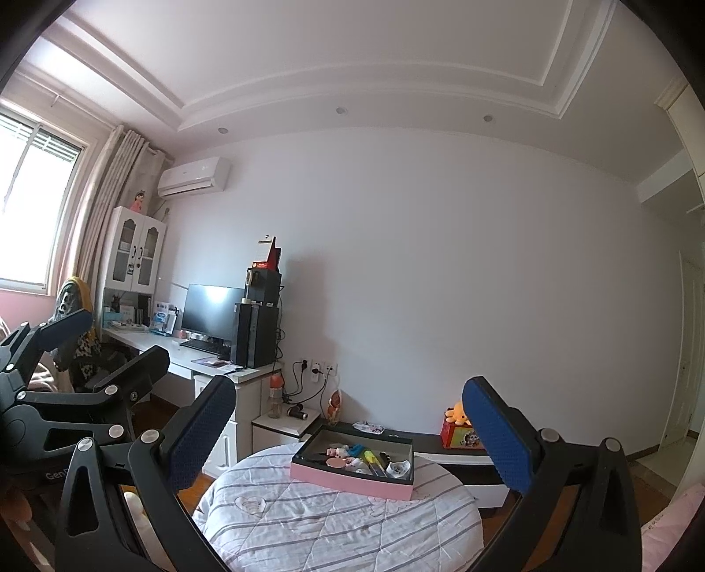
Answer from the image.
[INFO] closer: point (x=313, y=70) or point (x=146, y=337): Point (x=313, y=70)
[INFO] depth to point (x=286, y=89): 1.5 m
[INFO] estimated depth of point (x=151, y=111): 1.4 m
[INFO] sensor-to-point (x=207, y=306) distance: 1.7 m
